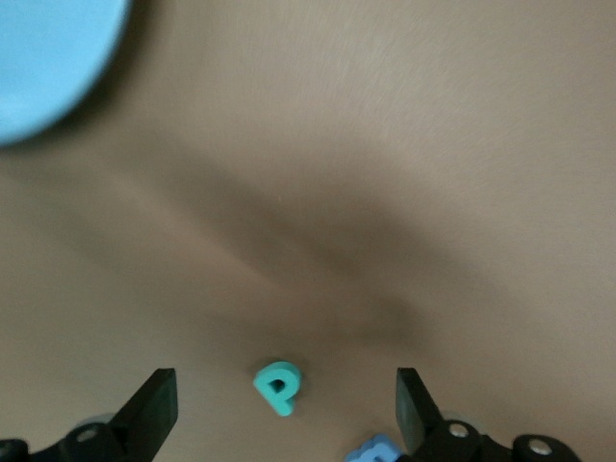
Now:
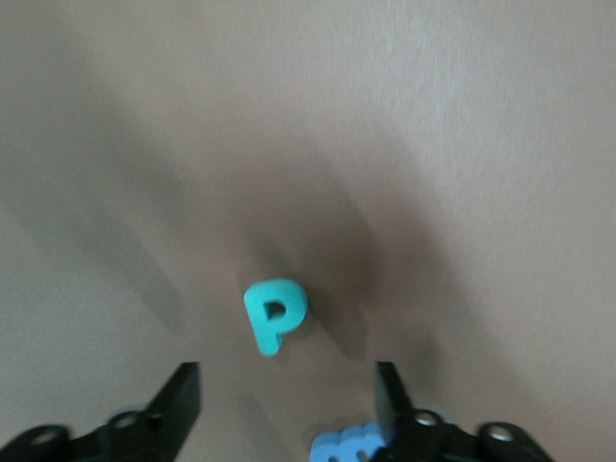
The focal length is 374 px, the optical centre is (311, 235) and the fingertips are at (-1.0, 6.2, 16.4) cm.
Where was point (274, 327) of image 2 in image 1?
[282, 396]
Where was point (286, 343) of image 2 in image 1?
[297, 402]
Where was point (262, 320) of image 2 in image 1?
[272, 394]
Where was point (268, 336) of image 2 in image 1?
[280, 403]
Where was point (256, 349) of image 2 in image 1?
[275, 414]
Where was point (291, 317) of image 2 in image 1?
[292, 386]
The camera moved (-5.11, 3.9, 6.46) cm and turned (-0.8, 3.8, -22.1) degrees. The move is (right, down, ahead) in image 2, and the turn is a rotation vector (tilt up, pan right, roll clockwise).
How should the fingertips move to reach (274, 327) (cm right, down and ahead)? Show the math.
Match in image 1: (282, 396)
Lens distortion: small
Without the rotation = (282, 396) rotated by (0.8, -3.8, 22.1) degrees = (200, 364)
Disparity in x = 200 − 274 = -74 px
Pixels from centre = 200 − 311 = -111 px
Depth = (focal length × move right − pixels from centre × move ahead) ÷ disparity = (374 × (-5.11) − (-111) × 6.46) ÷ (-74) = (-1911.14 − (-717.06)) ÷ (-74) = -1194.08 ÷ (-74) = 16.1 cm
Right of the camera = (x − centre x) × depth ÷ focal length = (274 − 311) × 16.1 ÷ 374 = -1.6 cm
Down from the camera = (y − centre y) × depth ÷ focal length = (327 − 235) × 16.1 ÷ 374 = 4.0 cm
From the fingertips = (right, down, depth) − fingertips = (-1.6, 4.0, 16.1) − (-1.0, 6.2, 16.4) = (-0.6, -2.2, -0.3) cm
Would the fingertips close on that exact spot? no
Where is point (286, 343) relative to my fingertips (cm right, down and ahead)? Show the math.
Match in image 1: (297, 402)
Lens distortion: small
Without the rotation = (297, 402) rotated by (0.8, -3.8, 22.1) degrees = (212, 375)
Disparity in x = 212 − 286 = -74 px
Pixels from centre = 212 − 311 = -99 px
Depth = (focal length × move right − pixels from centre × move ahead) ÷ disparity = (374 × (-5.11) − (-99) × 6.46) ÷ (-74) = (-1911.14 − (-639.54)) ÷ (-74) = -1271.6 ÷ (-74) = 17.2 cm
Right of the camera = (x − centre x) × depth ÷ focal length = (286 − 311) × 17.2 ÷ 374 = -1.1 cm
Down from the camera = (y − centre y) × depth ÷ focal length = (343 − 235) × 17.2 ÷ 374 = 5.0 cm
From the fingertips = (right, down, depth) − fingertips = (-1.1, 5.0, 17.2) − (-1.0, 6.2, 16.4) = (-0.1, -1.2, 0.8) cm
Would the fingertips close on that exact spot? maybe
